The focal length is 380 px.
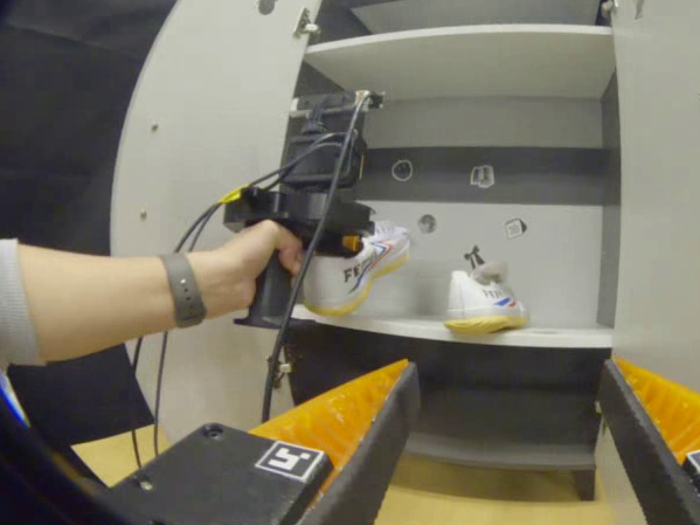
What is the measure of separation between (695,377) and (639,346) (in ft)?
0.404

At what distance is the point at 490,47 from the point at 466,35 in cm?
4.7

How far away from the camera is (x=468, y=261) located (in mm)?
687

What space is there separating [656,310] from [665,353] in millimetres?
46

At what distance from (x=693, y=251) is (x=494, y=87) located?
56.2 centimetres

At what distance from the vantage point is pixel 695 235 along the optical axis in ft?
0.488

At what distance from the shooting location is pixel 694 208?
14.9 centimetres

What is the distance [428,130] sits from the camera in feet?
2.303

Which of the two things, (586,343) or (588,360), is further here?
(588,360)

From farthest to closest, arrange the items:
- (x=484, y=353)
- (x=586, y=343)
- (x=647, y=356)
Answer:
1. (x=484, y=353)
2. (x=586, y=343)
3. (x=647, y=356)

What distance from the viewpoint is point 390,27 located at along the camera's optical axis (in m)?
0.626

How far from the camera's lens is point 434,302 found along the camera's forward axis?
0.730 meters

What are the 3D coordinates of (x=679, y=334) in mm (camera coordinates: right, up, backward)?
(200, -62, -165)

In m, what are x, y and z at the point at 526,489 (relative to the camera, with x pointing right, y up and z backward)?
(0.222, -0.422, -0.449)

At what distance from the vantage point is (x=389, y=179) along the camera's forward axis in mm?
751

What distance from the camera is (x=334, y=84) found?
64.0 cm

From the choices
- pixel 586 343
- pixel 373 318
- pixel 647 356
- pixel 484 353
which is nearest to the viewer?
pixel 647 356

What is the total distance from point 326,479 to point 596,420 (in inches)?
21.84

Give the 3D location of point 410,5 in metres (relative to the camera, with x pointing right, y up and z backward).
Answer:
(0.057, 0.522, -0.531)

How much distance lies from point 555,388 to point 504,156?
0.514m

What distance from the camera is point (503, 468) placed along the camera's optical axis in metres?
0.395

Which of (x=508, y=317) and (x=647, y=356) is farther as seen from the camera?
(x=508, y=317)

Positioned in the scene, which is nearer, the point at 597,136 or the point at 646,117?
the point at 646,117
